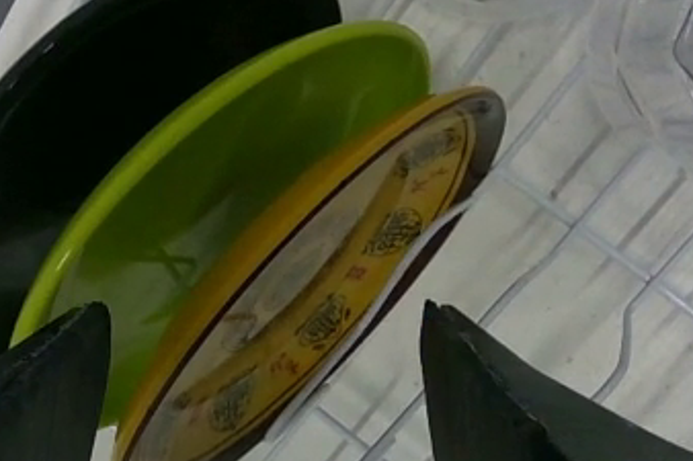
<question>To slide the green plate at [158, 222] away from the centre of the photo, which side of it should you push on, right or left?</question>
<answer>right</answer>
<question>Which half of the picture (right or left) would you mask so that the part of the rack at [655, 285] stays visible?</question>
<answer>left</answer>
